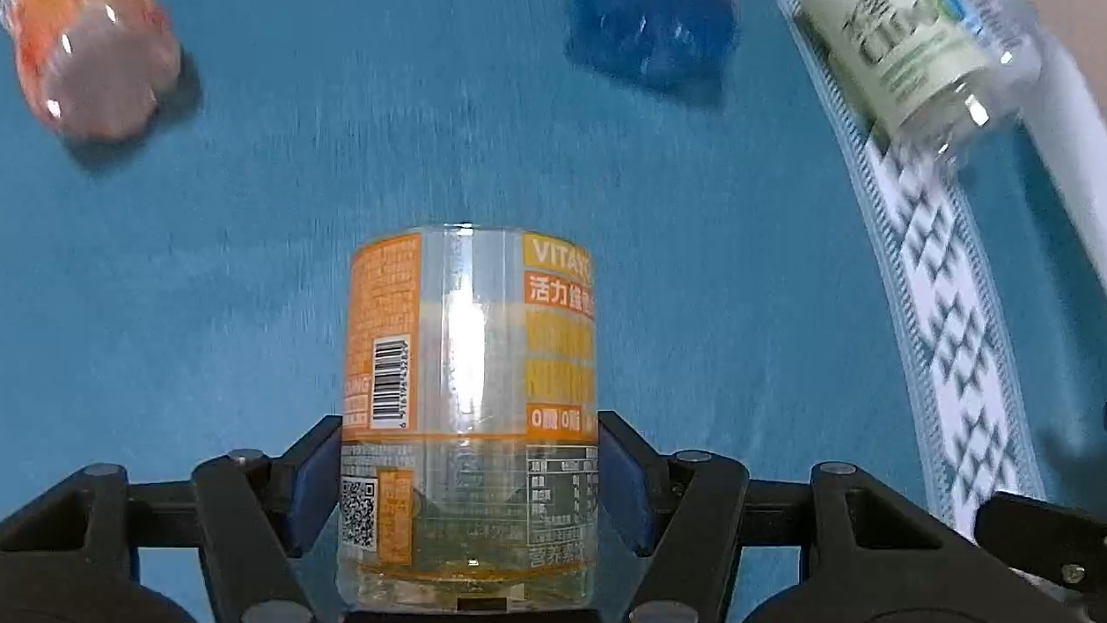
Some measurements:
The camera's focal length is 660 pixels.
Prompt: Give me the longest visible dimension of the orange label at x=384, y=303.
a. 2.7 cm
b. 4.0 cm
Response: b

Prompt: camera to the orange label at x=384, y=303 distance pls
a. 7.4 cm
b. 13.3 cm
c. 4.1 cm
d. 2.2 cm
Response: b

